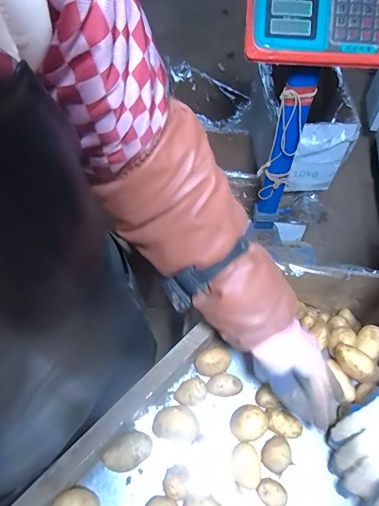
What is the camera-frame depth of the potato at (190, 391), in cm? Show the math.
Opposite edges: (202, 380), (180, 404)
True span across the line of sight ≈ 4.5 cm
Apparent span = sqrt((202 - 180)^2 + (404 - 380)^2) = 33 px
Focal length ≈ 340 px
Depth = focal length * true span / apparent span = 340 * 4.5 / 33 = 46.4 cm
